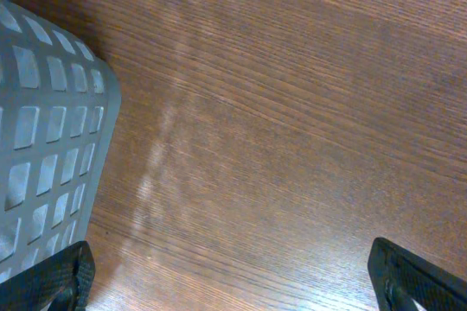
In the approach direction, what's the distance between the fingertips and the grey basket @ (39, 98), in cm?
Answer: 8.2 cm in the pointing direction.
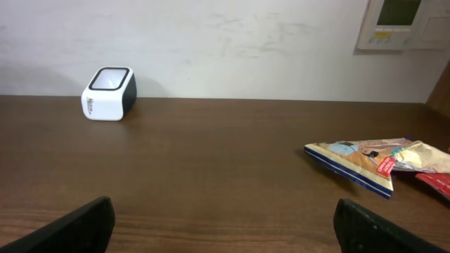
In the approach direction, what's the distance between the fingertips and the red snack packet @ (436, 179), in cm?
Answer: 18.7 cm in the pointing direction.
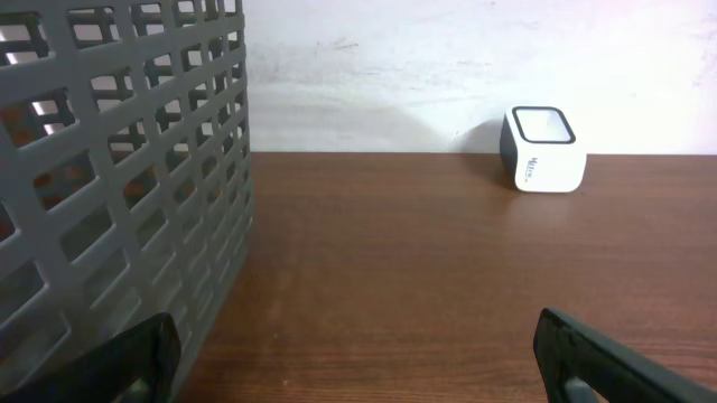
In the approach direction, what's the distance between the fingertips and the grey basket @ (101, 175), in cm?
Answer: 6.4 cm in the pointing direction.
